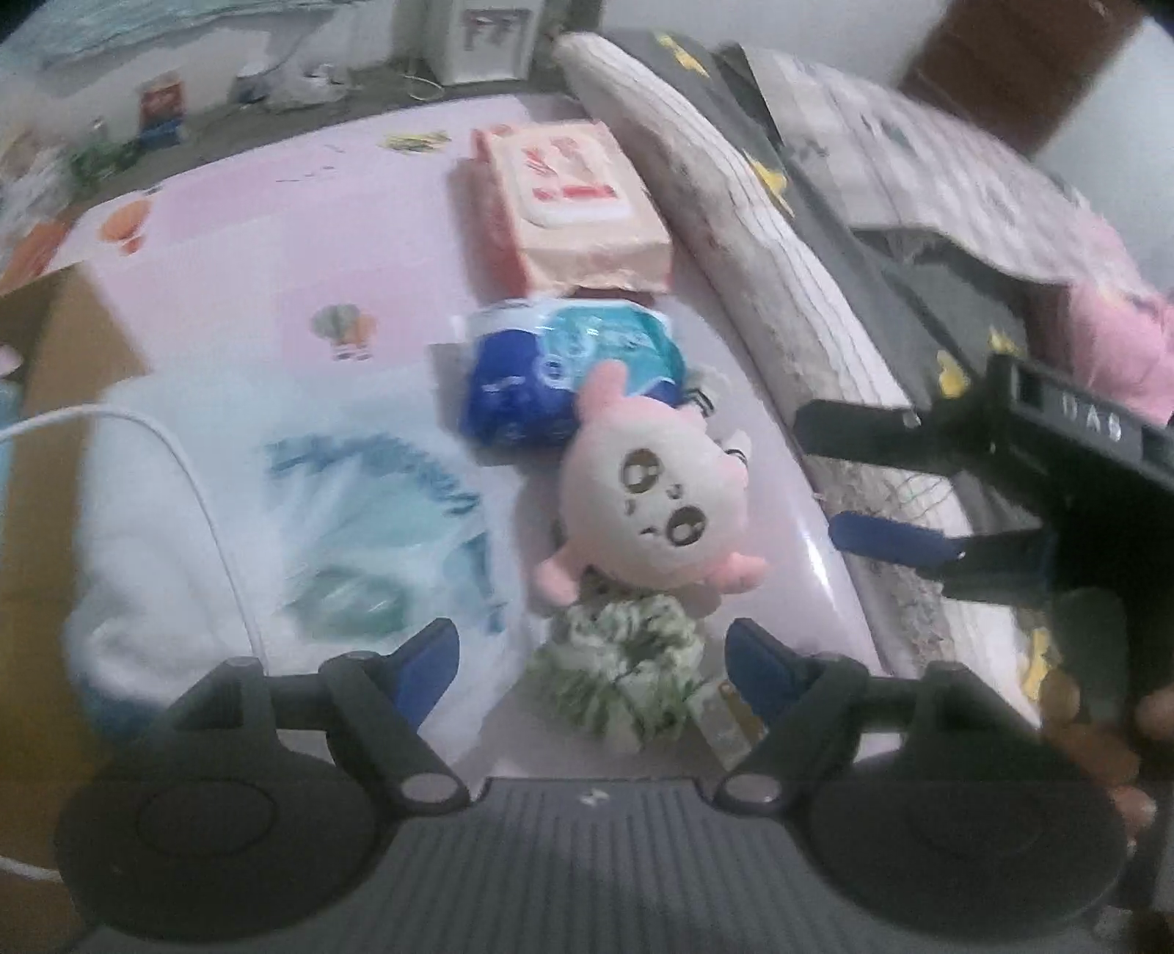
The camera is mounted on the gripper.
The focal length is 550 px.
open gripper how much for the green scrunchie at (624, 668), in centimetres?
about 8.1cm

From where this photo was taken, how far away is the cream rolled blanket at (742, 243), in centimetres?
about 32.7cm

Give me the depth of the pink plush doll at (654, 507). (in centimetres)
about 23.9cm

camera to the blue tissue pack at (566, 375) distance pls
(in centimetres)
about 28.1cm

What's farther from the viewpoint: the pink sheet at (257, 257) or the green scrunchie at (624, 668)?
the pink sheet

